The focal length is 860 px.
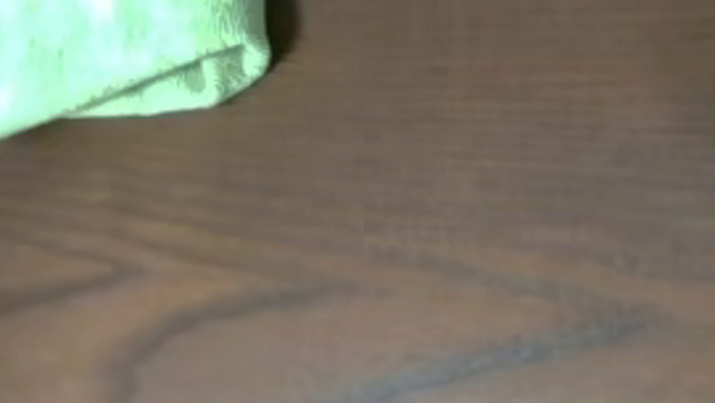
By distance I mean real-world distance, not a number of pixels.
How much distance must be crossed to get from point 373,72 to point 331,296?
8.4cm

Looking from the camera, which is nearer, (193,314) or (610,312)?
(610,312)

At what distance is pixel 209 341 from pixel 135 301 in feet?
0.127

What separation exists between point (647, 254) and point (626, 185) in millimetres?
23

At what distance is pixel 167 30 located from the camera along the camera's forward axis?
1.055ft

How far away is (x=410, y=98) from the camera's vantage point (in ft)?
1.020

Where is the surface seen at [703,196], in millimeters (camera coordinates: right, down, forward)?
(108, -2, 257)

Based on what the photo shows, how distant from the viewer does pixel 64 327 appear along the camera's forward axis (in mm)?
355

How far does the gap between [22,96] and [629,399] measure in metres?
0.251

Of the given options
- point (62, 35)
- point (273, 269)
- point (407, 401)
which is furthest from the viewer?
point (62, 35)

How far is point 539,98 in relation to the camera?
28.9 cm

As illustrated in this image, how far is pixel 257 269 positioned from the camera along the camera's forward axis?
0.321 metres

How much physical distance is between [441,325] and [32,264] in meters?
0.184

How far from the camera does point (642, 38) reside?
27.8cm

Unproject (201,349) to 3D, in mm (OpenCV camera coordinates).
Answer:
(-57, 55, 324)

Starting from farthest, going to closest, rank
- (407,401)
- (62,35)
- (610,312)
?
1. (62,35)
2. (407,401)
3. (610,312)

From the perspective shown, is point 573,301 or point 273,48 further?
point 273,48

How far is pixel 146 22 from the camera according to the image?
0.325 meters

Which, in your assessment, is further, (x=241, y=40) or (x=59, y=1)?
(x=59, y=1)

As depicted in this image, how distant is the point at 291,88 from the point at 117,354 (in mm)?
123

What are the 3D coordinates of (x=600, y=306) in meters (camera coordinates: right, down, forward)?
(0.077, 0.033, 0.263)

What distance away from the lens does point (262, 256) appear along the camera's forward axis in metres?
0.322

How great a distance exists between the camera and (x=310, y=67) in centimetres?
33.4
